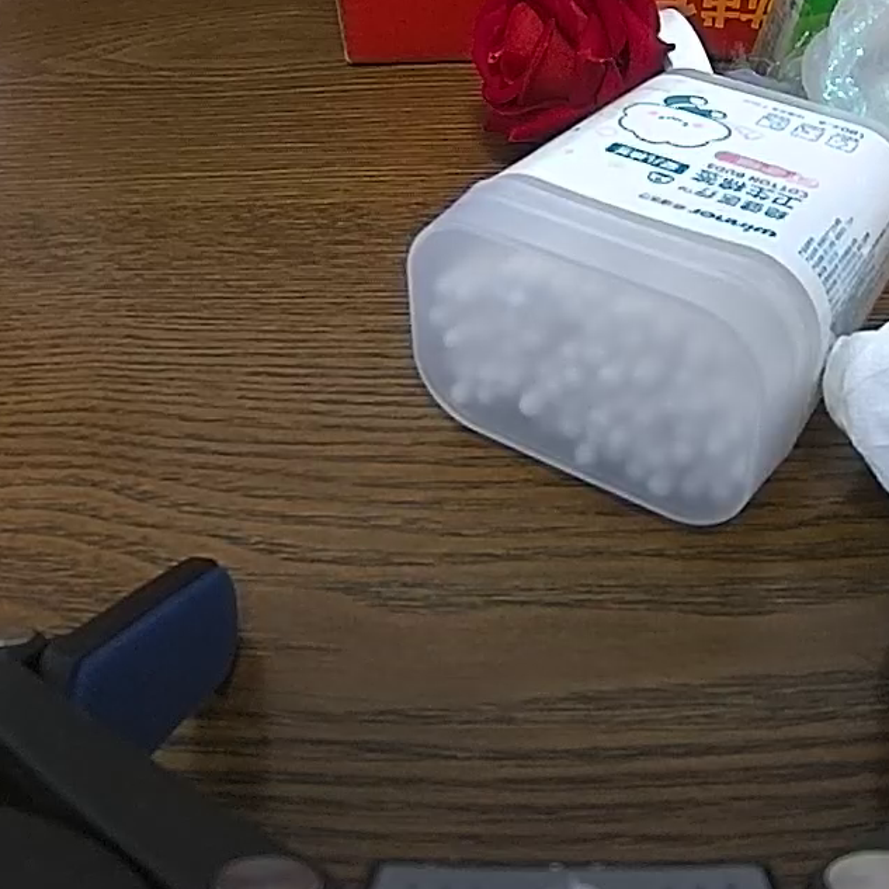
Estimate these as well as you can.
If you stood in front of the camera looking at it, would the container at (x=634, y=306) be on your left?
Answer: Yes.
The container at (x=634, y=306) sits toward which compass direction, west or east, if this photo was taken with the camera level and looking south?
Answer: West.
